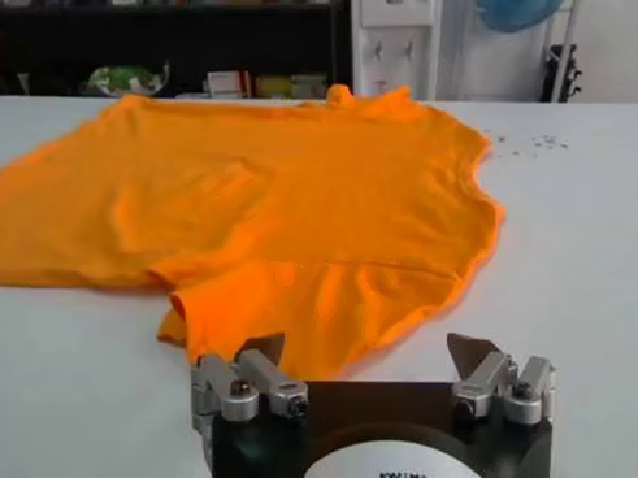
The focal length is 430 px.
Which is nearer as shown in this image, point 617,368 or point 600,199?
point 617,368

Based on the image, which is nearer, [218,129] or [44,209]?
[44,209]

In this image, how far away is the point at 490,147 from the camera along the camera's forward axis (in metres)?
0.49

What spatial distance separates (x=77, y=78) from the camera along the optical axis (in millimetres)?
2065

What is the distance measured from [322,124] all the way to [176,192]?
0.777 feet

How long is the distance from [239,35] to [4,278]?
5.744 ft

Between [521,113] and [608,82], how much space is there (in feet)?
5.02

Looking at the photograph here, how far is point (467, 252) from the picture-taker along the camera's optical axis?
0.32 metres

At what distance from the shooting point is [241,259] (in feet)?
1.10

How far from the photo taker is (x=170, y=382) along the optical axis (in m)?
0.25

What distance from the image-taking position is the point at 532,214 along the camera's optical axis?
37.2cm

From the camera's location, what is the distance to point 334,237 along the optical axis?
0.36 metres

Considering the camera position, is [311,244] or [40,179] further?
[40,179]

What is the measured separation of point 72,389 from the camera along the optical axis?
0.837 ft

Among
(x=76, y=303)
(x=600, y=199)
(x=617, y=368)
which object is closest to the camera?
(x=617, y=368)

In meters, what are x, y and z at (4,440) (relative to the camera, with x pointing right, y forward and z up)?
(-0.162, 0.231, -0.104)

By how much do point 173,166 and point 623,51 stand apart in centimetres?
190.8

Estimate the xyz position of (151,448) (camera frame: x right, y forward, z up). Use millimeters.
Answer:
(-84, 220, -106)

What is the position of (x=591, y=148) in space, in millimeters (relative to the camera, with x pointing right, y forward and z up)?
(316, 476, 105)

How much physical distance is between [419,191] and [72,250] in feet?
1.02

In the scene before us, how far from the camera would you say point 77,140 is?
0.58 m

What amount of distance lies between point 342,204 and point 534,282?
0.595 feet

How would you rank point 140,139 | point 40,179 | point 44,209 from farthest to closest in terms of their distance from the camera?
1. point 140,139
2. point 40,179
3. point 44,209
